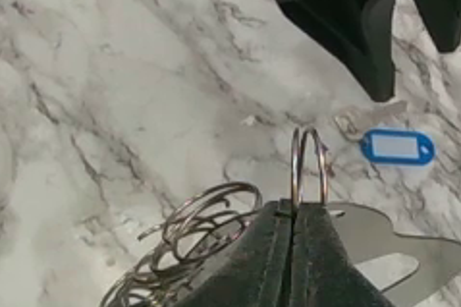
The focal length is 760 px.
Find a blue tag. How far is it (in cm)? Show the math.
Location: (386, 145)
Opposite edges: (361, 147), (433, 147)
Apparent size = 433 - 361 = 72 px
Physical size ≈ 4.7 cm
Distance = focal length * physical size / apparent size = 760 * 4.7 / 72 = 49.6 cm
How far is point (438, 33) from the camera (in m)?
0.414
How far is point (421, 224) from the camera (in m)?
0.450
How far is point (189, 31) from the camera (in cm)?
47.8
